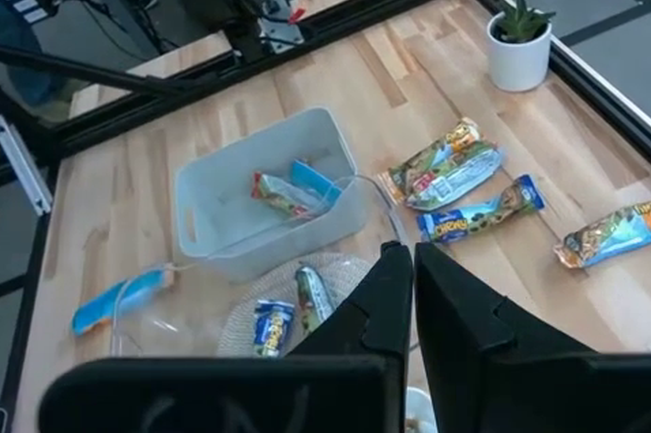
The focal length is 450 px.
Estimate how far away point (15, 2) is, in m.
1.471
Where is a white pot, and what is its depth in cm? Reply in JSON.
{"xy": [518, 59], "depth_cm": 52.8}
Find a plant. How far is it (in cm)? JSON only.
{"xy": [523, 22], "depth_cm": 52.0}
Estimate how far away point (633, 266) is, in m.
0.405
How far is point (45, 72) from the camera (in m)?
0.614
